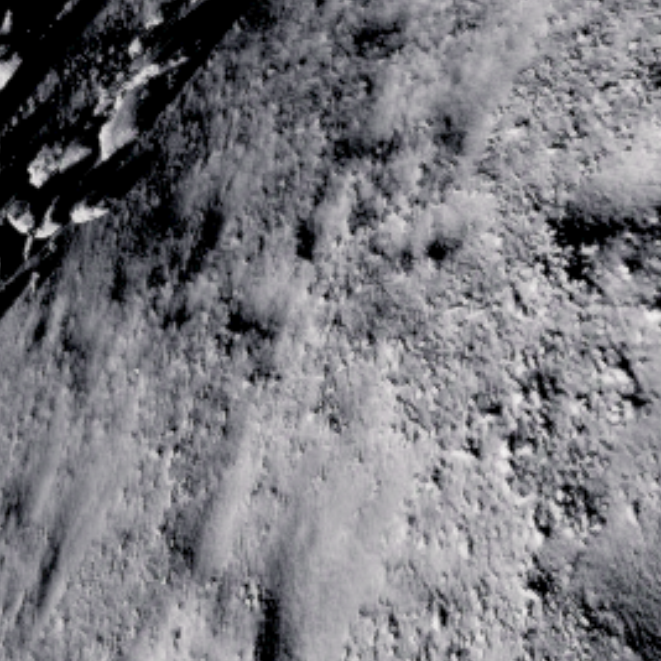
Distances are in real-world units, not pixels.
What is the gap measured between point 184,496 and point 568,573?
4.14m

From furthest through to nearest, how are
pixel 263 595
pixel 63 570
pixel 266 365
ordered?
pixel 63 570
pixel 266 365
pixel 263 595

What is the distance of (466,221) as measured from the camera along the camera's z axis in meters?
5.73

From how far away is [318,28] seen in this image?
35.8ft

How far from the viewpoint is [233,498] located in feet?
21.2

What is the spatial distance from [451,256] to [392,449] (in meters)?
1.45

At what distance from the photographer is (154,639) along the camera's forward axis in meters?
6.38

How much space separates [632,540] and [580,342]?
1111mm

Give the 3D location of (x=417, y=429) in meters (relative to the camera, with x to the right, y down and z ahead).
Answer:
(0.53, 0.56, 5.03)

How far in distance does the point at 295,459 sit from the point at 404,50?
4861 mm

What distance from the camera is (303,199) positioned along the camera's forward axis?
841 cm

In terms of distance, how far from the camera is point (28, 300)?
13.2 metres

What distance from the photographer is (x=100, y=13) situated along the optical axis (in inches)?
780

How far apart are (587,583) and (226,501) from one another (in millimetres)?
3527

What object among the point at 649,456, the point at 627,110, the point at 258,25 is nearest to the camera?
the point at 649,456

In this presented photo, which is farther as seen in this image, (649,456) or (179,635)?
(179,635)

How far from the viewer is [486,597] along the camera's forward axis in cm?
398

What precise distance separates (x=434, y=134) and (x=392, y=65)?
83.6 inches

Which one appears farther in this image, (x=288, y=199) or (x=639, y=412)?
(x=288, y=199)

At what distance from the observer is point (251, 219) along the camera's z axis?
9.08 m

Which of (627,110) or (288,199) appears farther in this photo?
(288,199)

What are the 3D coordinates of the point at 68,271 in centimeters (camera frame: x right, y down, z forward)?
(-420, -102, 1260)

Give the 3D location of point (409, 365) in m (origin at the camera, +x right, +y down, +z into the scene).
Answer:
(0.53, 0.19, 5.43)
